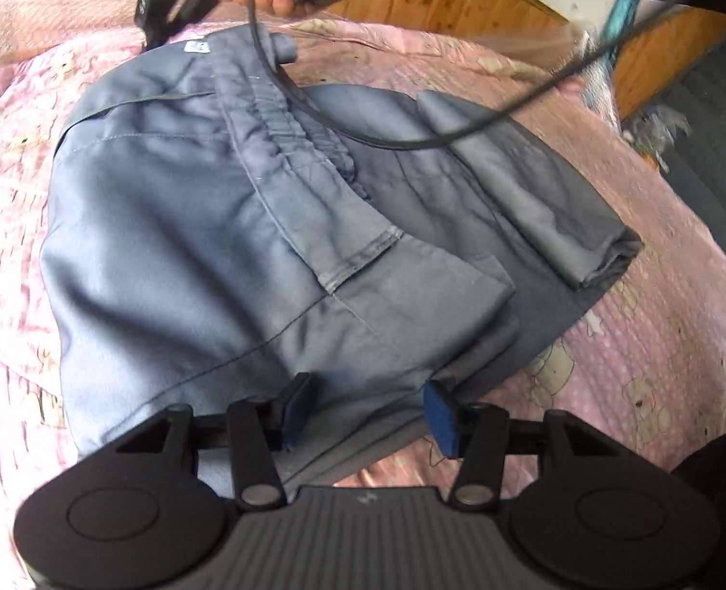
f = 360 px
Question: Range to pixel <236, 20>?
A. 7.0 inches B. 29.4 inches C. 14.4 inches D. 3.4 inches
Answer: C

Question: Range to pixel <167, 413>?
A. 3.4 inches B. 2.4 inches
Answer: A

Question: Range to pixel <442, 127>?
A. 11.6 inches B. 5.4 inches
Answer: A

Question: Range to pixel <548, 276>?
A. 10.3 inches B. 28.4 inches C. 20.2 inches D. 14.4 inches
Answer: A

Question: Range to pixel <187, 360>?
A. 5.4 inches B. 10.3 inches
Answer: A

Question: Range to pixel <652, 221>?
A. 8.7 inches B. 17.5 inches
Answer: B

